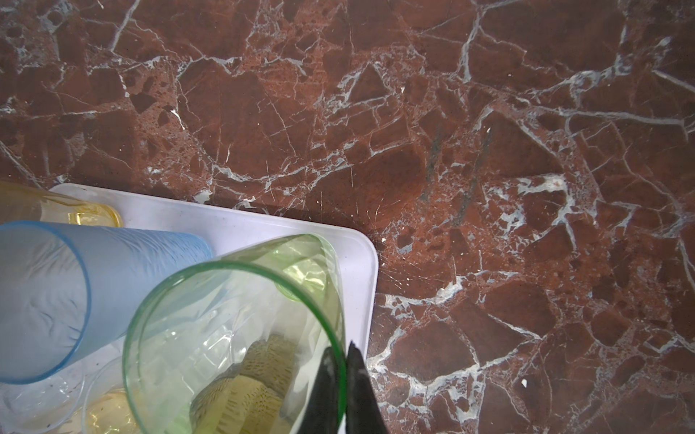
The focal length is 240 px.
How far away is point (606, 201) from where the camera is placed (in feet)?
0.845

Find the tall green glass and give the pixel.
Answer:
(232, 330)

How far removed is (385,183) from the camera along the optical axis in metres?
0.269

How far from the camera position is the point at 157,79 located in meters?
0.288

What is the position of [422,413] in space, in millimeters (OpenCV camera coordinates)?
(88, 190, 255)

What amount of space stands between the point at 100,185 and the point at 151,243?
0.572 ft

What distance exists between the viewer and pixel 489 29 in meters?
0.272

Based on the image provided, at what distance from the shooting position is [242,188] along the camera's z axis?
277mm

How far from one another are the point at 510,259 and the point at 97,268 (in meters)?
0.341

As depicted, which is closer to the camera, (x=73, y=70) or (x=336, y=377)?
(x=336, y=377)

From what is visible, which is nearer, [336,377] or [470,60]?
[336,377]

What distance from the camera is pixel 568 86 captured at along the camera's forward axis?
0.870ft

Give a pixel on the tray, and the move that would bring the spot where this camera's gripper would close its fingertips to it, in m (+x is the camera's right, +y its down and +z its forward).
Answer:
(263, 221), offset (-0.081, -0.048, 0.174)

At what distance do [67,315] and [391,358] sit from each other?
0.255 m

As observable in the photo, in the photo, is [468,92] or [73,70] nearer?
[468,92]

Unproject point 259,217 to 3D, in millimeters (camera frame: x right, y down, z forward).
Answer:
(-86, -1, 268)

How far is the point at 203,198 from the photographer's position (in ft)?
0.912

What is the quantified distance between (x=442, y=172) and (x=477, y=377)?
0.205 meters

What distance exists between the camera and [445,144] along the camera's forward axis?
268 millimetres
